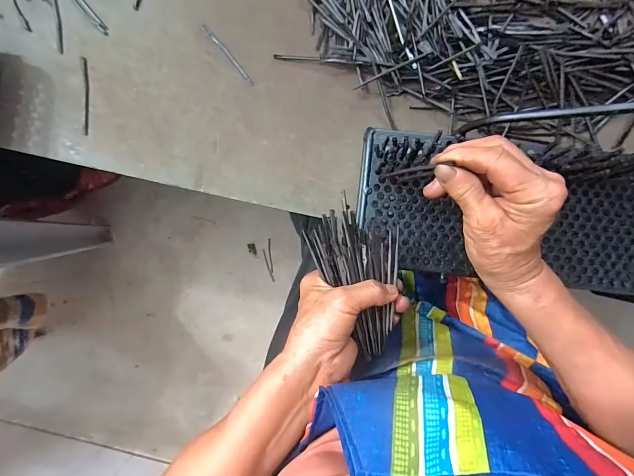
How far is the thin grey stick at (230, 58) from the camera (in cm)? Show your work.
Opposite edges: (202, 24), (253, 84)
True size ≈ 10.1 cm
Apparent size = √((253 − 202)² + (84 − 24)²) = 79 px
Focal length ≈ 330 px
Depth = focal length × true size ÷ apparent size = 330 × 10.1 ÷ 79 = 42.2 cm
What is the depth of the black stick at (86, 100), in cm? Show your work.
Opposite edges: (84, 57), (87, 136)
True size ≈ 10.1 cm
Apparent size = √((87 − 84)² + (136 − 57)²) = 79 px
Depth = focal length × true size ÷ apparent size = 330 × 10.1 ÷ 79 = 42.2 cm
